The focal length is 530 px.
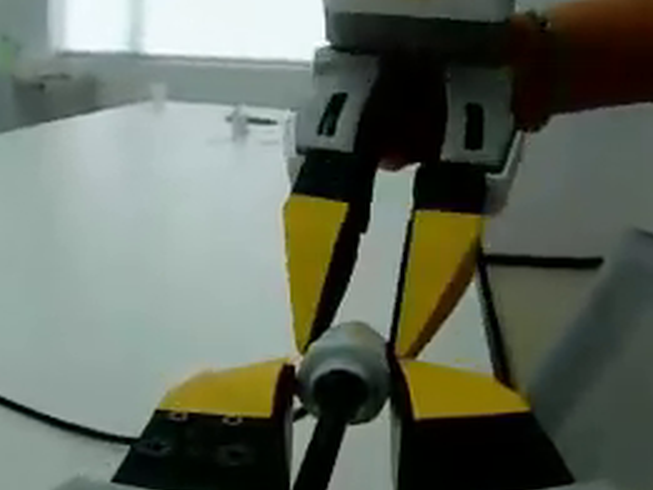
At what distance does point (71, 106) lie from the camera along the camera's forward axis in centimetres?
240.8

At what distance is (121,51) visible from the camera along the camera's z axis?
103.02 inches

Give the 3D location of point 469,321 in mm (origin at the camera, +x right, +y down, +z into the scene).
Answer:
(140, 80, 515)

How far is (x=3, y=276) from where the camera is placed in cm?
52.1

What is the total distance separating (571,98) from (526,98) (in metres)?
0.041

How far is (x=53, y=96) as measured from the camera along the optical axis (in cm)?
227.7

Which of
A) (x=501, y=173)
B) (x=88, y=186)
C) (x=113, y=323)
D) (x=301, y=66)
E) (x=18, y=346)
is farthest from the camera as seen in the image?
(x=301, y=66)

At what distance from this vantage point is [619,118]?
218.4cm

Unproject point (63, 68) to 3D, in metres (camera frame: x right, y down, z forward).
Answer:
(-1.466, -0.904, 2.547)

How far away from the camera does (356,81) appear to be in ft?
0.648

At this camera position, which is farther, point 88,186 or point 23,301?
point 88,186

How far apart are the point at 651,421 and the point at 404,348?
217 millimetres

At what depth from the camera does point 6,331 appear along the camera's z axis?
1.391 feet

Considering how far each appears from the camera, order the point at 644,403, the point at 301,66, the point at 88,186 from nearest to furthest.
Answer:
the point at 644,403 < the point at 88,186 < the point at 301,66

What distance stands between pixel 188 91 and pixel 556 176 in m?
1.889

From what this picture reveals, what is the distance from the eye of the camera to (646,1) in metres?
0.263

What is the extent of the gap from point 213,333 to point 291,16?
2.260 meters

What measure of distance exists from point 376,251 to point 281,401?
1.951 ft

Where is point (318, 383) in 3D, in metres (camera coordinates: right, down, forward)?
(-0.002, 0.032, 0.119)

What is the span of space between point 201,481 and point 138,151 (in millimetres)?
1204

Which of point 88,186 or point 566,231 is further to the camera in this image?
point 566,231

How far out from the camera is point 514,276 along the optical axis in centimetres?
247.4

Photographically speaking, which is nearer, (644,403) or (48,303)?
(644,403)
